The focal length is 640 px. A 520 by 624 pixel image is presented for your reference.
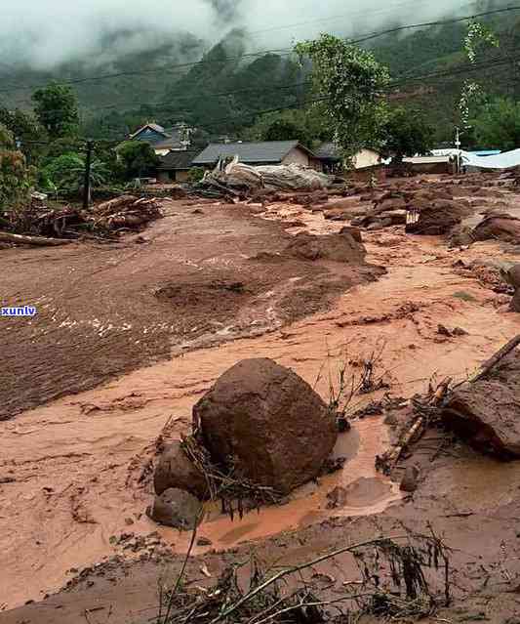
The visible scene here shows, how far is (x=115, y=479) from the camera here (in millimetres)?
5160

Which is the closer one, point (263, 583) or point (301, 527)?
point (263, 583)

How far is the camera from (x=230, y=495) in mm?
4633

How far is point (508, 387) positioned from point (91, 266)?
29.9ft

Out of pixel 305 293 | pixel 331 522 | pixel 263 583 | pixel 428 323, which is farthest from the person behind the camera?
pixel 305 293

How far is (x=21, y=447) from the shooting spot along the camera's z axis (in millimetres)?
5820

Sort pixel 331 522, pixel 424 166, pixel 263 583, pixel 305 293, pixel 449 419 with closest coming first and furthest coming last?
pixel 263 583 < pixel 331 522 < pixel 449 419 < pixel 305 293 < pixel 424 166

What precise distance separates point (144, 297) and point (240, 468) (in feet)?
17.8

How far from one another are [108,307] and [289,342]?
2815mm

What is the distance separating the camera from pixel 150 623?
304cm

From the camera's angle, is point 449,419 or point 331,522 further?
point 449,419

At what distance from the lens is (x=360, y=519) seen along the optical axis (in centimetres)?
427

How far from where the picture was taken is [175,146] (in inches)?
2655

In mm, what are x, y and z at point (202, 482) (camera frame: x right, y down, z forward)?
(-417, 1236, 4629)

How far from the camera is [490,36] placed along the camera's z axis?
788cm

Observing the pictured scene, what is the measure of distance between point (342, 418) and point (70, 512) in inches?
91.9

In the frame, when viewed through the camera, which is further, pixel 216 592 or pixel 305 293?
pixel 305 293

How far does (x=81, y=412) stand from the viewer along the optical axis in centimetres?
645

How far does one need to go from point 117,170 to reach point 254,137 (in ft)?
83.8

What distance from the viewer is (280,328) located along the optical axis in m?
8.63

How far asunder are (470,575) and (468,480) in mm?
1257

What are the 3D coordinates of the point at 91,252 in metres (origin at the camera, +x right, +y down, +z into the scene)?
(-3.80, -1.34, 14.41)

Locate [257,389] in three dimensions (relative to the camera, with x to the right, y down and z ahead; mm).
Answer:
(-22, 567, 4707)
